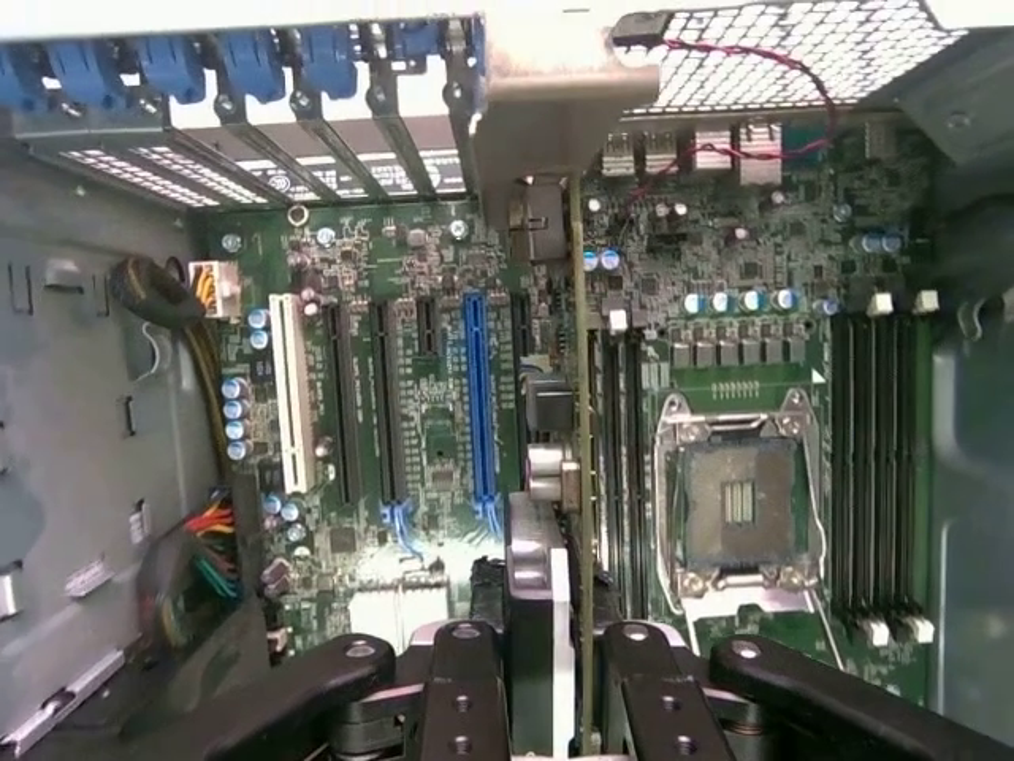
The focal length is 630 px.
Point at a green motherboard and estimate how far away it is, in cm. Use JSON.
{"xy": [743, 300], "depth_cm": 27.1}
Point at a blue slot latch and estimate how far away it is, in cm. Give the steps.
Pixel: (254, 64)
Edge pixels: (227, 74), (280, 56)
Span in the image = √((280 - 227)² + (74 - 56)²) = 56 px
Actual span ≈ 1.4 cm
Distance from the camera = focal length × actual span / span in the image = 630 × 1.4 / 56 = 15.8 cm
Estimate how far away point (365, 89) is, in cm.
16.5
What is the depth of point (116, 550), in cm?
21.1
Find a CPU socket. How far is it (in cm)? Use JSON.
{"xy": [737, 509], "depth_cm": 28.6}
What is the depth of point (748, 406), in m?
0.28
